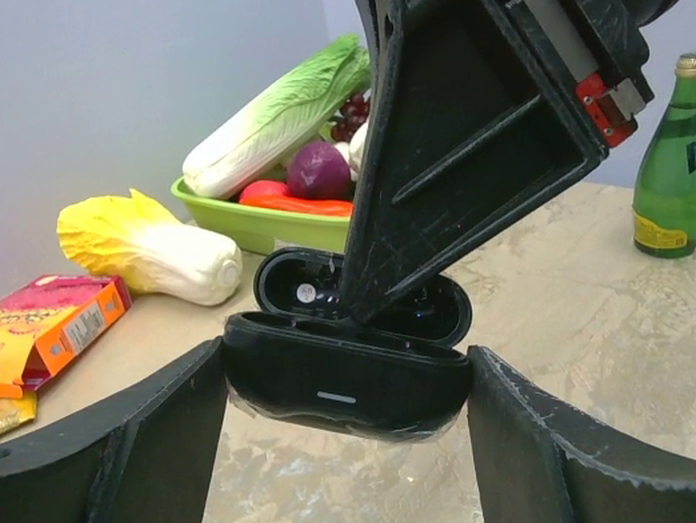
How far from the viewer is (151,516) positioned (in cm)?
9.8

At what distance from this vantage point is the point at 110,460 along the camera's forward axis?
83 mm

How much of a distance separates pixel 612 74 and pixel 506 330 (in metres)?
0.349

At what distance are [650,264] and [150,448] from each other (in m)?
0.524

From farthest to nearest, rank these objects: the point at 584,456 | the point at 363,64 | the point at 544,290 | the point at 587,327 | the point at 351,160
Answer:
the point at 363,64, the point at 351,160, the point at 544,290, the point at 587,327, the point at 584,456

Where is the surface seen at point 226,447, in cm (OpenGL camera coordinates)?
(-9.3, -14.2, -39.7)

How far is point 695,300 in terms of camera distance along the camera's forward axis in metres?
0.442

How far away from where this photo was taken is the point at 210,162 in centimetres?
62.6

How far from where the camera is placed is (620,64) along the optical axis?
0.127 meters

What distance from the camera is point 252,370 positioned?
0.133m

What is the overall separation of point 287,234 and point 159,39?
331 mm

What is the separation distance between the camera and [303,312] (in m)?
0.154

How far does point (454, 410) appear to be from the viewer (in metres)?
0.131

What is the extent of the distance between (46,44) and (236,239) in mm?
298

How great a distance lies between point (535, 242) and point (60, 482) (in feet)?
1.837

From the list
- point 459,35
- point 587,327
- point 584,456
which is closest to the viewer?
point 584,456

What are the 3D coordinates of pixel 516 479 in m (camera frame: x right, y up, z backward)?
(0.033, -0.043, -0.099)

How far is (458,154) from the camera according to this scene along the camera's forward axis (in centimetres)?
14.1

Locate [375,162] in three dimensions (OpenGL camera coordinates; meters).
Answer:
(0.008, 0.027, -0.145)

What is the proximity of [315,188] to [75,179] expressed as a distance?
303 millimetres

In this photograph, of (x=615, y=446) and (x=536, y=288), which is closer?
(x=615, y=446)

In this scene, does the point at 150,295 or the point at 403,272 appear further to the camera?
the point at 150,295

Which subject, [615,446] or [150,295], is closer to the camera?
[615,446]
